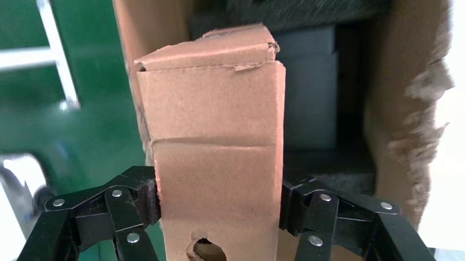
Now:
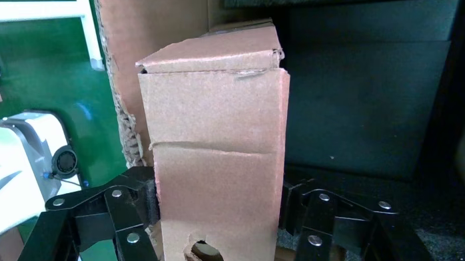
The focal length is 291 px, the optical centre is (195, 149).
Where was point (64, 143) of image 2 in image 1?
[43, 183]
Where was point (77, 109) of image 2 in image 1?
[54, 148]
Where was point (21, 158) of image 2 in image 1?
[1, 201]
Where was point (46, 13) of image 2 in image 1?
[25, 62]
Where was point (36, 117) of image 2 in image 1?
[13, 159]
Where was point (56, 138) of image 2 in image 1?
[35, 178]
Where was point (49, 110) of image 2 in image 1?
[26, 151]
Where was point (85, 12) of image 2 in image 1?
[59, 59]
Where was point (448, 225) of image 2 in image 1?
[354, 167]
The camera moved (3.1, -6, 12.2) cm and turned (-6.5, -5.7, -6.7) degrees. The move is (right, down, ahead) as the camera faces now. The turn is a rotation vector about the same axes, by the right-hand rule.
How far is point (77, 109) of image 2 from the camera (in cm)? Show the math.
In image 1: (54, 148)
Lens distortion: small
With the camera's turn undone = (54, 148) rotated by (6.5, 5.7, 6.7) degrees = (90, 101)
Disparity in x = 90 - 77 = 13 px
Pixels from centre = 90 - 195 = -105 px
Depth = (focal length × move right - pixels from centre × move ahead) / disparity = (291 × 3.1 - (-105) × 12.2) / 13 = (902.1 - (-1281)) / 13 = 2183.1 / 13 = 167.9 cm
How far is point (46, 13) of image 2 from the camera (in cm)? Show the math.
In image 1: (25, 62)
Lens distortion: small
With the camera's turn undone = (25, 62) rotated by (6.5, 5.7, 6.7) degrees = (68, 12)
Disparity in x = 68 - 46 = 22 px
Pixels from centre = 68 - 195 = -127 px
Depth = (focal length × move right - pixels from centre × move ahead) / disparity = (291 × 3.1 - (-127) × 12.2) / 22 = (902.1 - (-1549.4)) / 22 = 2451.5 / 22 = 111.4 cm
